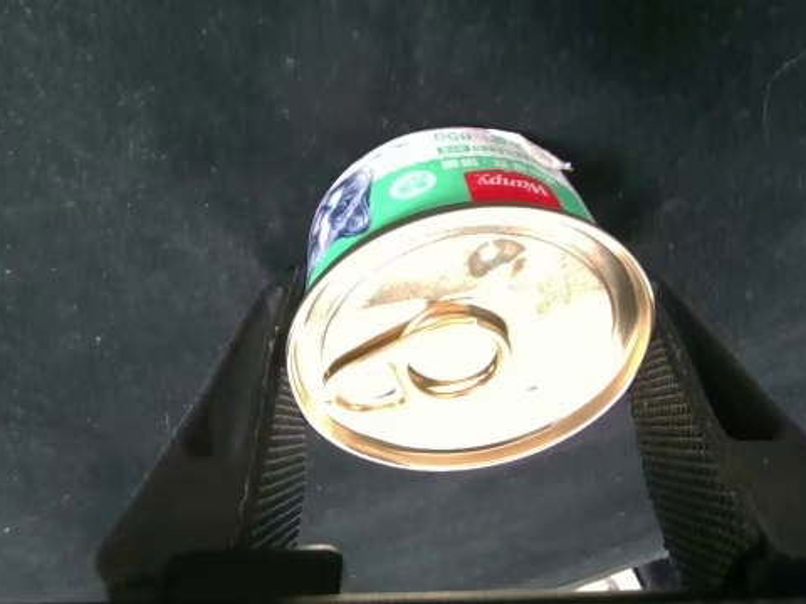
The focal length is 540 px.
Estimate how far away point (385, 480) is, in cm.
18.5
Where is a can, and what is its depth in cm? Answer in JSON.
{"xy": [469, 333], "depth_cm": 9.6}
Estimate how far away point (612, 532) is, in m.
0.234
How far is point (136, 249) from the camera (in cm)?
11.4
